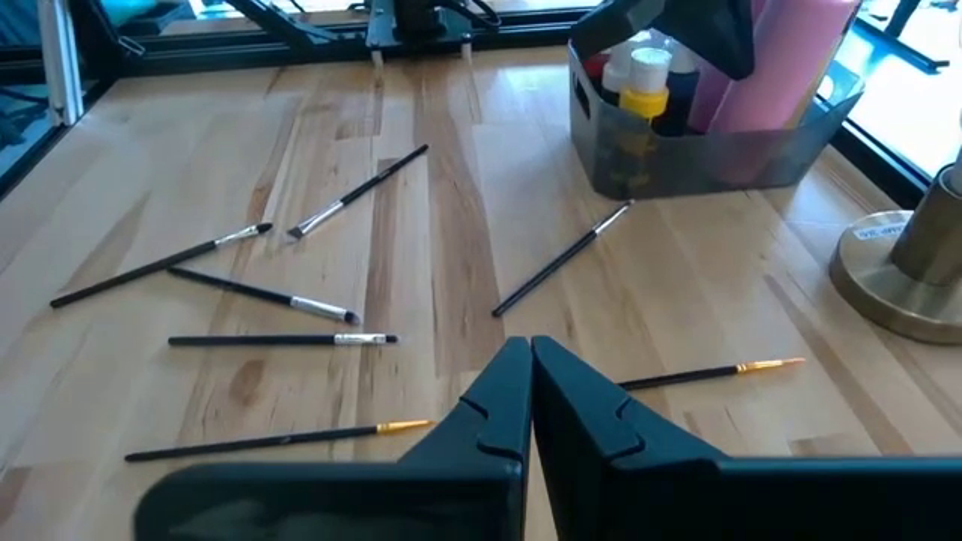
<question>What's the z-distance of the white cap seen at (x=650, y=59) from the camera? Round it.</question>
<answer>33 cm</answer>
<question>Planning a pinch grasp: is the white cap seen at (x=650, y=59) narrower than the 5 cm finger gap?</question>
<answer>yep</answer>
